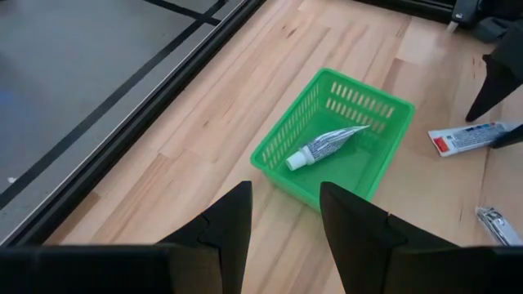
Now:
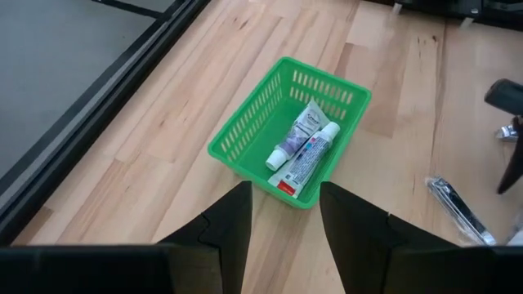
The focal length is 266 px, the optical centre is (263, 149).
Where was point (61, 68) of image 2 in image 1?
[105, 60]
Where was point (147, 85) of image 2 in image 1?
[194, 85]
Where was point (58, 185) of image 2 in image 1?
[106, 173]
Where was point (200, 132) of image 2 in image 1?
[243, 135]
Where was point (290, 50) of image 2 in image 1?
[337, 61]
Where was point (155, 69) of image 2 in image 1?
[203, 69]
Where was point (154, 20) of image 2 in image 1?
[193, 20]
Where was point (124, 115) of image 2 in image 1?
[171, 112]
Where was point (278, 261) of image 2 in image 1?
[313, 274]
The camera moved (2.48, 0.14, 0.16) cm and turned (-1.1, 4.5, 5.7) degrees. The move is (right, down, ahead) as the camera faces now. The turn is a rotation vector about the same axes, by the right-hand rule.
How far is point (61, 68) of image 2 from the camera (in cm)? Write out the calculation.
Match in image 1: (105, 60)
Lens distortion: small
Without the rotation = (105, 60) rotated by (1.1, -4.5, -5.7) degrees = (65, 68)
Disparity in x = 65 - 61 = 4 px, too small to triangulate
Depth by eye ~ 161.8 cm
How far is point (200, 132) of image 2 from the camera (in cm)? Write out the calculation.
Match in image 1: (243, 135)
Lens distortion: small
Without the rotation = (243, 135) rotated by (1.1, -4.5, -5.7) degrees = (220, 133)
Disparity in x = 220 - 200 = 20 px
Pixels from centre = 220 - 263 = -43 px
Depth = (focal length * move right - pixels from centre * move ahead) / disparity = (266 * 2.48 - (-43) * 0.16) / 20 = (659.68 - (-6.88)) / 20 = 666.56 / 20 = 33.3 cm
